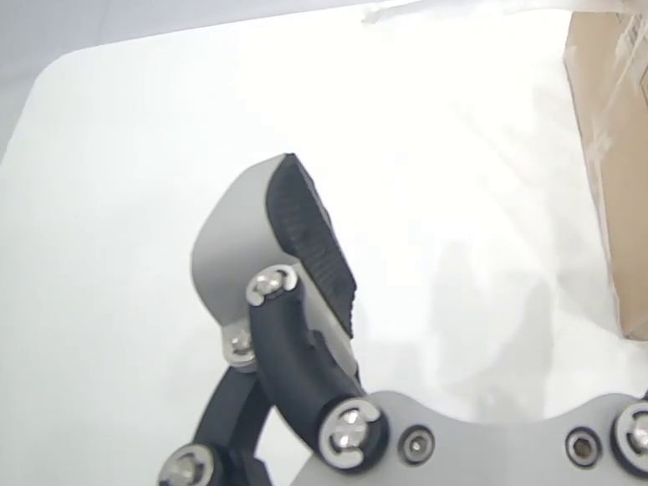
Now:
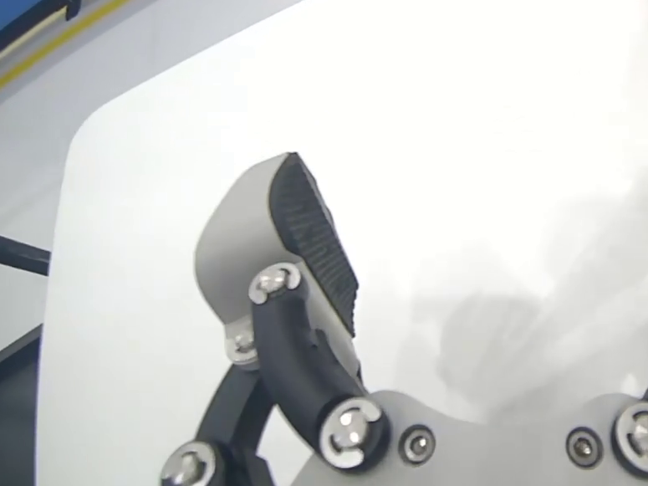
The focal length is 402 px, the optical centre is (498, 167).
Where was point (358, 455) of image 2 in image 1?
on the gripper
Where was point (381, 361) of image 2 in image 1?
hidden
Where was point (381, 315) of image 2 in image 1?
hidden
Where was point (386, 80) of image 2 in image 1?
[322, 99]
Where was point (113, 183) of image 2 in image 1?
[71, 117]
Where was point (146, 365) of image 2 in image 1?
[68, 264]
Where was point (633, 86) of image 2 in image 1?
[489, 150]
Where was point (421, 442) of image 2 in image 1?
on the gripper
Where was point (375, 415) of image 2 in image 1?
on the gripper
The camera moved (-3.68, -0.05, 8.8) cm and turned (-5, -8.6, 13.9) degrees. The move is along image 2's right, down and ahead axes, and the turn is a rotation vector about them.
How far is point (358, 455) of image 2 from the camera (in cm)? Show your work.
In image 1: it moves with the camera, so can't triangulate
Depth ~ 5.6 cm
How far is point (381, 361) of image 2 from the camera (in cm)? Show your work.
In image 1: hidden, so can't triangulate
Depth ~ 16.6 cm
